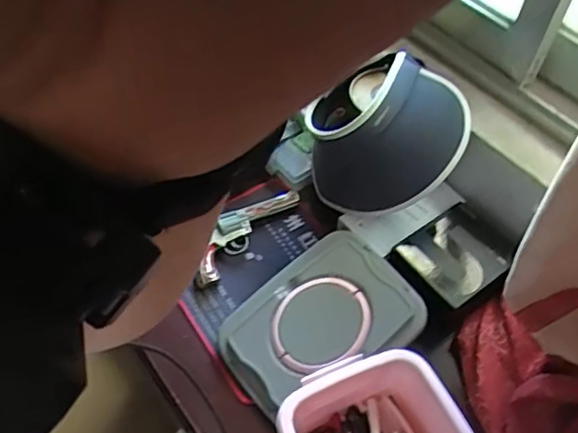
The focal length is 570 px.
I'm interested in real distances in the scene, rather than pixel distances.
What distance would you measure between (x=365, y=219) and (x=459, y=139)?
6.67 inches

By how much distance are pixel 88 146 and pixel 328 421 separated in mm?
650

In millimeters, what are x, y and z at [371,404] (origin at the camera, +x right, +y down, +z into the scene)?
(100, 227, 682)

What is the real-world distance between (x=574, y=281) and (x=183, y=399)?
48.7cm

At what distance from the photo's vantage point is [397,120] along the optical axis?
0.73 meters

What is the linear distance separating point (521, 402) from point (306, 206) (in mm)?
418

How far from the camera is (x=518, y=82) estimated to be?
30.00 inches

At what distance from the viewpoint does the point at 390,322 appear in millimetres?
715

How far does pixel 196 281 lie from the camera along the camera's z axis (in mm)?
795

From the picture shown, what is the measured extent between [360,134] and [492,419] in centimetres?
39.0

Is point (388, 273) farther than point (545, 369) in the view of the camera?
Yes

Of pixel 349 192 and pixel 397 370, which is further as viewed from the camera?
pixel 349 192

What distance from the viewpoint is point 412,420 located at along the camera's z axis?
68.2 cm

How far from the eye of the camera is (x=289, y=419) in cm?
59.8

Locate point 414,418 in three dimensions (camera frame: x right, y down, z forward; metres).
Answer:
(0.151, 0.243, 0.683)

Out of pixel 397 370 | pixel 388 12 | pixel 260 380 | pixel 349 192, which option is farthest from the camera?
pixel 349 192

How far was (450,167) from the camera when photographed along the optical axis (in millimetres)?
736

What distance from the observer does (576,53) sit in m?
0.75

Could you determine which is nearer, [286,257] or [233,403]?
[233,403]

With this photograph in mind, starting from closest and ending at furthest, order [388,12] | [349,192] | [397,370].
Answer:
[388,12], [397,370], [349,192]

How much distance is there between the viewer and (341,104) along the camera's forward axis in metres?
0.80

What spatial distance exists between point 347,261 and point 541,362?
0.27 m

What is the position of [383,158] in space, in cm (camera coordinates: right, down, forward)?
(12.3, -7.6, 73.9)
